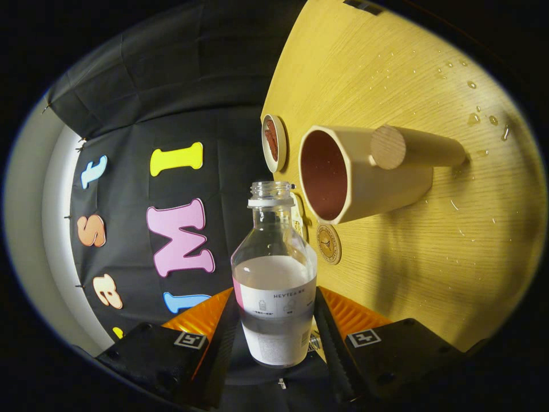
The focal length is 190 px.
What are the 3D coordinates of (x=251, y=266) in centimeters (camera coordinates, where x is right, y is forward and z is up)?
(-1.4, 10.7, -4.2)

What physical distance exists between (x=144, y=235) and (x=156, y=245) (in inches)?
3.29

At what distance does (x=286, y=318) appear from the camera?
0.100m

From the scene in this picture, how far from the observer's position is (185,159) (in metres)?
0.795

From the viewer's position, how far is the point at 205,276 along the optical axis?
26.95 inches

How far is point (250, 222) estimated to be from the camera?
760 mm

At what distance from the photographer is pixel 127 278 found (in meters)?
0.626

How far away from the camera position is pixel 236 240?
73.5 centimetres

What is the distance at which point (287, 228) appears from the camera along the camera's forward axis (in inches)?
4.78

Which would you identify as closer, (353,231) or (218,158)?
(353,231)

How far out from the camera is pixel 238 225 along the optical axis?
29.51 inches

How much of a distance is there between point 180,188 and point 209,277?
45.7cm

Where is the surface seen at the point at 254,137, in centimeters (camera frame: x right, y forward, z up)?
(-10.1, 86.7, 38.7)

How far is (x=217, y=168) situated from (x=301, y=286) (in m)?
0.789

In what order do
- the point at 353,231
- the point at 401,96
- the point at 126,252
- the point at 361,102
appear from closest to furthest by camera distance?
the point at 401,96
the point at 361,102
the point at 353,231
the point at 126,252

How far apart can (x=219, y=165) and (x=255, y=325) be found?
802 mm

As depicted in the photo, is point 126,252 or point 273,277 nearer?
point 273,277

